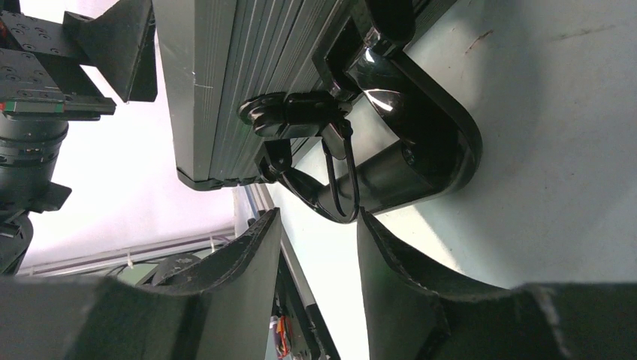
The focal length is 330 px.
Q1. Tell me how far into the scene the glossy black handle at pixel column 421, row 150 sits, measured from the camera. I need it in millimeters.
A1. Close to 107 mm.

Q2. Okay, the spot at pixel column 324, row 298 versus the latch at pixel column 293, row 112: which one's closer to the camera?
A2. Looks like the latch at pixel column 293, row 112.

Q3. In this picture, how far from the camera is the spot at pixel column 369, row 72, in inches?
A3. That's 3.9 in.

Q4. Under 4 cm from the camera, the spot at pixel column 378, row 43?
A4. no

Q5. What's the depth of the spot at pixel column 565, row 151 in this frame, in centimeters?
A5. Depth: 8.9 cm.

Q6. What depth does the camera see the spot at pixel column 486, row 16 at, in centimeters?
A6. Maybe 10.5 cm.

